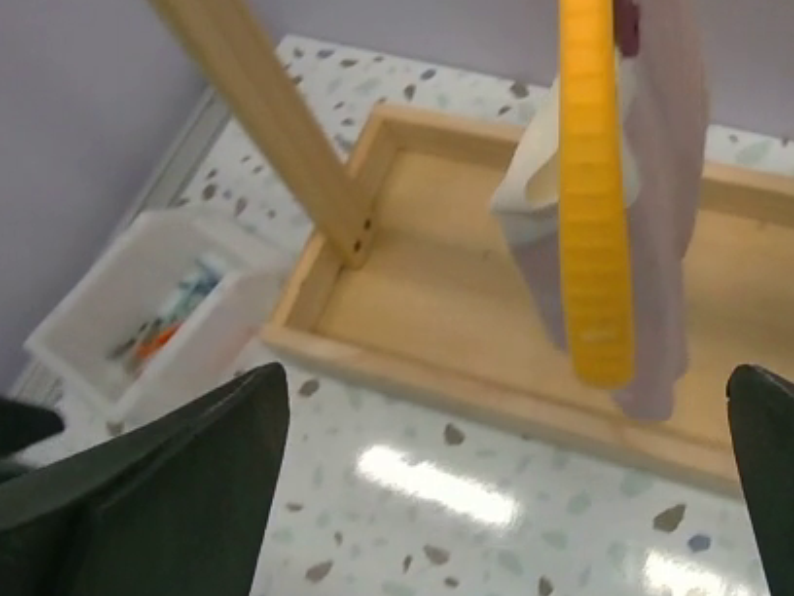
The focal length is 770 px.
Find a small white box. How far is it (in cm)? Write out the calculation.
Pixel: (119, 295)
Edges: (87, 401), (242, 229)
Size in pixels = sqrt((242 - 87)^2 + (401 - 229)^2) = 232 px
Actual size: about 18.7 cm
Depth = focal length * actual size / size in pixels = 770 * 18.7 / 232 = 62.1 cm
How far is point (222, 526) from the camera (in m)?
0.117
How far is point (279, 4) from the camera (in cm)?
77.5
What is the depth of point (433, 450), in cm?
59.0
